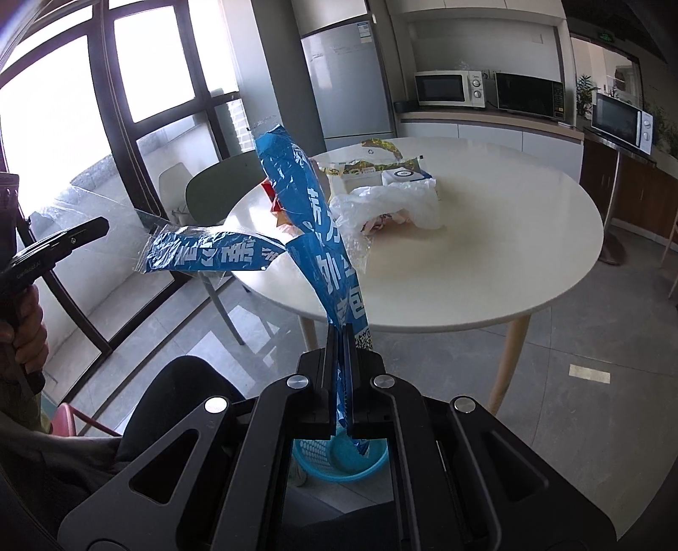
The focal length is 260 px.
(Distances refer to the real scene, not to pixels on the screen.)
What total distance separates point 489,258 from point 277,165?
0.239 meters

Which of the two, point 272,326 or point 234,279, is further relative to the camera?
point 234,279

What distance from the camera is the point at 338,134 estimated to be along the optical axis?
1591 mm

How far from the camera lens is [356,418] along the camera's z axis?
0.068 m

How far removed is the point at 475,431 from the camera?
0.173 feet

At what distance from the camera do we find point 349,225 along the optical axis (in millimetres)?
260

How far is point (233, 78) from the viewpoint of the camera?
1.514 metres

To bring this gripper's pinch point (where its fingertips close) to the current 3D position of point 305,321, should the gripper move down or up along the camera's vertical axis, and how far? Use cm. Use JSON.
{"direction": "down", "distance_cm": 12.4}

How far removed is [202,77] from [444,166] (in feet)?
6.152

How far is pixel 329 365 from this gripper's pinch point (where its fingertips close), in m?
0.040

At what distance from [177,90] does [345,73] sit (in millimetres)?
1169

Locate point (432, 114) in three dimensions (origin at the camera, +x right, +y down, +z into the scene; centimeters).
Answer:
(56.2, -90.9, 128.9)

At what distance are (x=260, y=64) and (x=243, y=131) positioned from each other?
590 millimetres

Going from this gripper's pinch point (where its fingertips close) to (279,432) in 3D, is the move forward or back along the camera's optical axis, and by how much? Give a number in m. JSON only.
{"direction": "back", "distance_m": 0.072}

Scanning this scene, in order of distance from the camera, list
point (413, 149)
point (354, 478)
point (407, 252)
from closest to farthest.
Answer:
point (407, 252), point (354, 478), point (413, 149)

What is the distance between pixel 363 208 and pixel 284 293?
4.83 inches

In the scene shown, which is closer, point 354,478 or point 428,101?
point 354,478

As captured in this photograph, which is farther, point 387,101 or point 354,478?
point 387,101

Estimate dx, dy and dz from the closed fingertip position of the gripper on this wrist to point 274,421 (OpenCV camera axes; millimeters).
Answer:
(-18, 5, -69)

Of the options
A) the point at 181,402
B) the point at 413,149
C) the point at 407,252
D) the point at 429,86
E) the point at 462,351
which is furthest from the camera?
the point at 429,86

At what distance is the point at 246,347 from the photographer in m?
1.162

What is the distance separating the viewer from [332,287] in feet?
0.381

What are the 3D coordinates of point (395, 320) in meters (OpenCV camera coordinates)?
(0.050, 0.046, 0.218)

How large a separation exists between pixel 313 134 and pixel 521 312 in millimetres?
1923

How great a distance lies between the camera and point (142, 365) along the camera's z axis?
3.741ft

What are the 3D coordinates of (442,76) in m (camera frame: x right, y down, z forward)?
(0.646, -1.176, 1.191)

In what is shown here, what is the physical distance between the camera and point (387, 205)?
257mm
